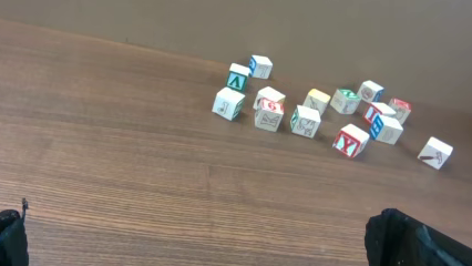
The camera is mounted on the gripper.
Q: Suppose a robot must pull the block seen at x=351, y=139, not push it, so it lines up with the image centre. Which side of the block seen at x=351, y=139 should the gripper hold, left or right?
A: Left.
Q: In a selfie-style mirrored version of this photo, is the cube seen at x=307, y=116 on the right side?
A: No.
